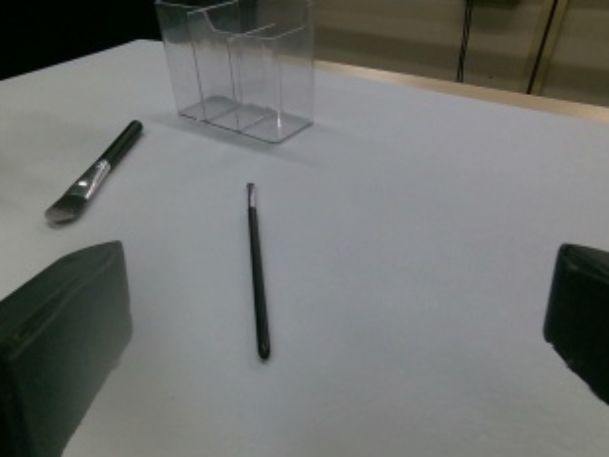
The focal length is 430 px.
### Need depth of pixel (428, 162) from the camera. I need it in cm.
32.6 cm.

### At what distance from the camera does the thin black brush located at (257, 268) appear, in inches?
9.1 in.

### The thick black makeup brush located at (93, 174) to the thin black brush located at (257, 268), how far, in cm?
16.1 cm.

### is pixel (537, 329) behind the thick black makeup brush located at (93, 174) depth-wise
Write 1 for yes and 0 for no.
0

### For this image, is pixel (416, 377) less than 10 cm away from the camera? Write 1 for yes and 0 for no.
0

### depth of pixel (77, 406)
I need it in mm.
72 mm.

